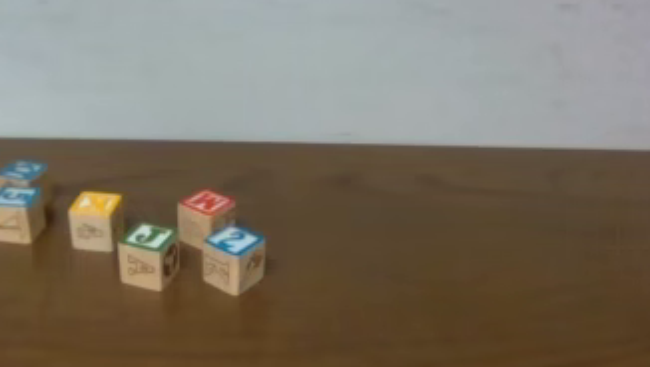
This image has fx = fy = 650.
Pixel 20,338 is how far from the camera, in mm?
~345 millimetres.
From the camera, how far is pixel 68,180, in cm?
~52.3 centimetres.
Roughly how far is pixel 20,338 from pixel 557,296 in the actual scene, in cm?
~33.4 centimetres.
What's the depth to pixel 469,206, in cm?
~54.3 centimetres.
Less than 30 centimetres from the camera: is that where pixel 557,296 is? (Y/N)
N.
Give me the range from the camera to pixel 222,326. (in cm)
~37.4 centimetres.
